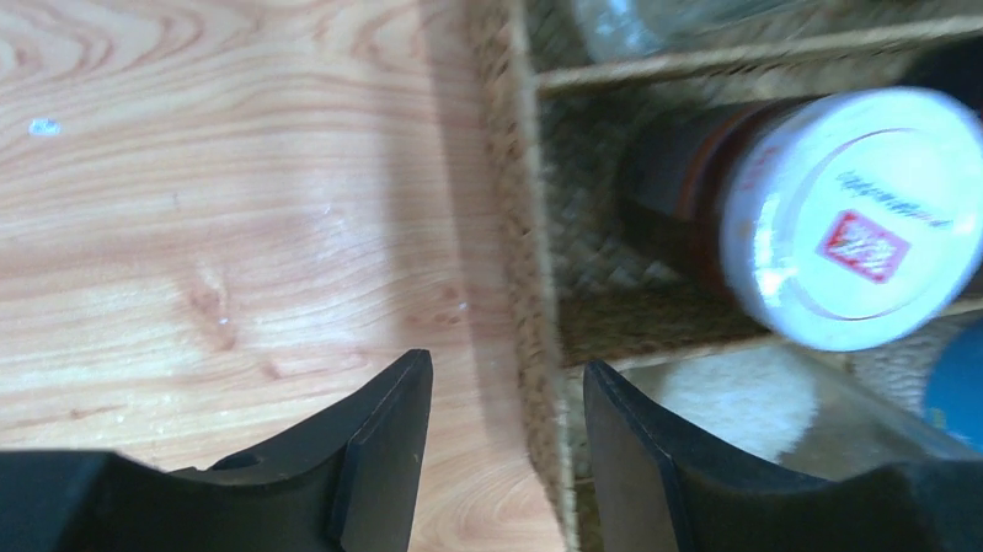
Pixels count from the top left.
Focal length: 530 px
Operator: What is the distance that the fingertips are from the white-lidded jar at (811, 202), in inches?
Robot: approximately 3.4 in
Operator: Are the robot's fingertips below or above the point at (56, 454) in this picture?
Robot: above
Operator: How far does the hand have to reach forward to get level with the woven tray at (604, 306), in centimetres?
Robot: approximately 5.3 cm
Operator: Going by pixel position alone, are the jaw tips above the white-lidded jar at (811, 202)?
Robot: no
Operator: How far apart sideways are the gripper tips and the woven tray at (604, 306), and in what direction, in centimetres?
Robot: right 3.8 cm
